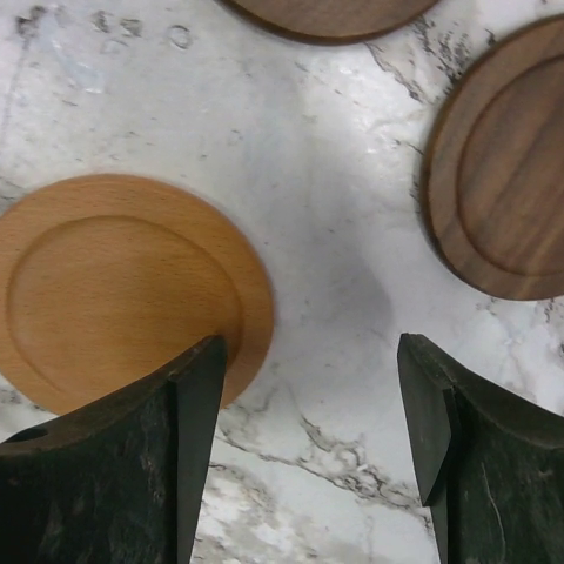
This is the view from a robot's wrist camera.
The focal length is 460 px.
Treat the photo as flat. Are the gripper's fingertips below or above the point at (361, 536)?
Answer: Above
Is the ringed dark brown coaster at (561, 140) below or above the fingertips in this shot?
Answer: Above
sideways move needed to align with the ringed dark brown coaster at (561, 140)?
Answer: 0.078 metres to the right
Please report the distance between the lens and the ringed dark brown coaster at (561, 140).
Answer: Roughly 0.141 metres
